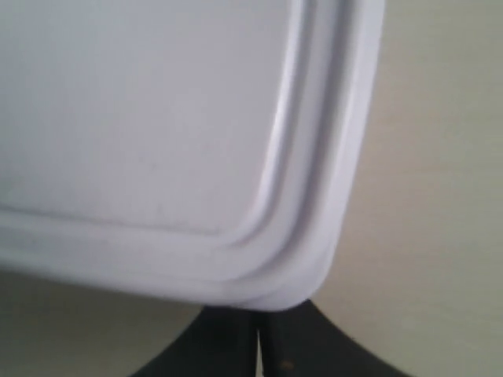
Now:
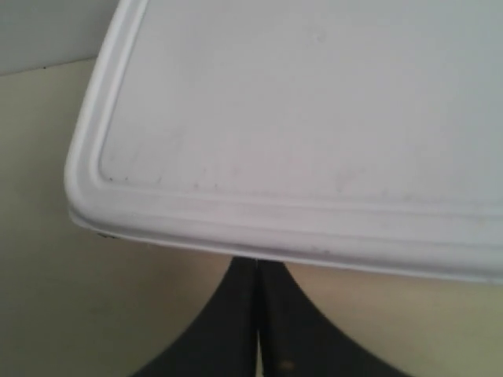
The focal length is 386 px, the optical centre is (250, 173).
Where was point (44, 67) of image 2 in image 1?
out of view
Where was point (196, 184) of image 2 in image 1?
out of view
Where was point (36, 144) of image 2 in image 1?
out of view
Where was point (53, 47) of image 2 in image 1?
out of view
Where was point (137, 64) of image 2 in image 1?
out of view
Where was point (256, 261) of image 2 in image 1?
on the gripper
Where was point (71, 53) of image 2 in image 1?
out of view
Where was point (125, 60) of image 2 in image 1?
out of view
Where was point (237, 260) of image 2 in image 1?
on the gripper
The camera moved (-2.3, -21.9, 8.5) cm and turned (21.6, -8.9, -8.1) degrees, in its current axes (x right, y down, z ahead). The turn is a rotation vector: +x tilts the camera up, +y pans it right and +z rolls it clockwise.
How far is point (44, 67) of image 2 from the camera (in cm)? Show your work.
Same point in image 1: out of view, so can't triangulate
Depth ≈ 29.9 cm
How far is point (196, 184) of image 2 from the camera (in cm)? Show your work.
Same point in image 1: out of view, so can't triangulate
Depth ≈ 12.6 cm
